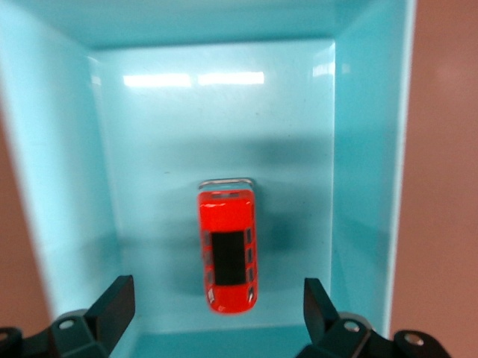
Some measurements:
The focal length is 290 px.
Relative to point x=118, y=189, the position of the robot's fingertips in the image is lower.
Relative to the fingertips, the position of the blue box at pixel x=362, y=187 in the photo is higher.
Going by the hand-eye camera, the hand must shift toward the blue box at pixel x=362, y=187 up.
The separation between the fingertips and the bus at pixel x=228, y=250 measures 0.075 metres.
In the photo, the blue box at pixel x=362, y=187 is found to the right of the gripper.
